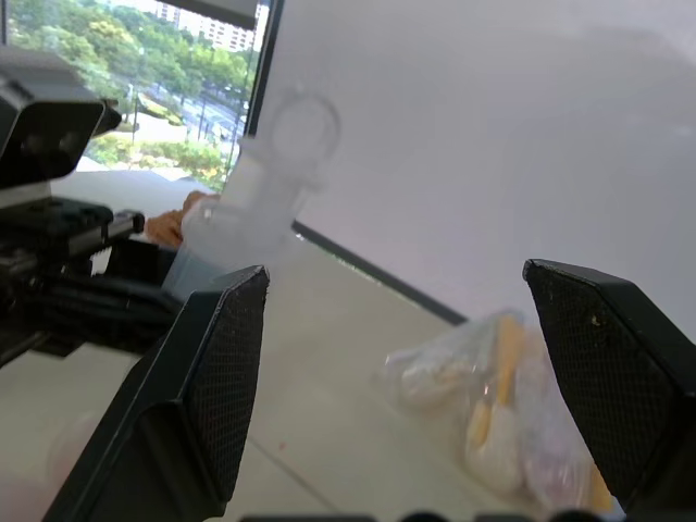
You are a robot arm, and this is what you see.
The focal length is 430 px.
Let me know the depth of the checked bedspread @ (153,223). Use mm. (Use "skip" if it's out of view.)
skip
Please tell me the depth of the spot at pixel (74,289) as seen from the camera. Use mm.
160 mm from the camera.
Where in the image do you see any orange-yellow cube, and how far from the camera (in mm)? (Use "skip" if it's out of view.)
skip
